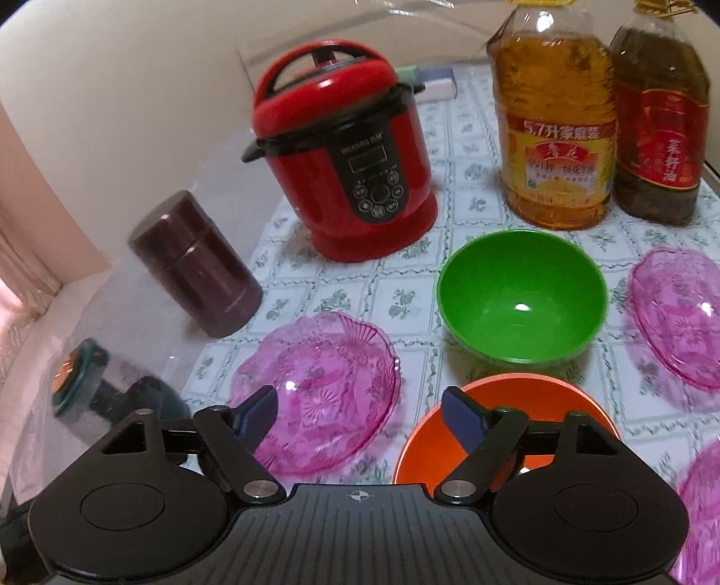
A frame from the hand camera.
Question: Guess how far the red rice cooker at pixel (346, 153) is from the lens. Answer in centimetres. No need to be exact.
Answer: 34

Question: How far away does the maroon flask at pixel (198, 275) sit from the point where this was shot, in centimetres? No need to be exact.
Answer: 39

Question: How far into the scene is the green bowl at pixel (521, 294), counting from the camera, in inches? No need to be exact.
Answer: 12

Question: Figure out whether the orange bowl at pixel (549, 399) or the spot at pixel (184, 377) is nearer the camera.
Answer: orange bowl at pixel (549, 399)

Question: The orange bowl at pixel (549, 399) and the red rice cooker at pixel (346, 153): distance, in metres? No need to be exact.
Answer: 0.31

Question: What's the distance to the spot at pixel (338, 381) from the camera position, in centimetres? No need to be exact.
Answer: 34

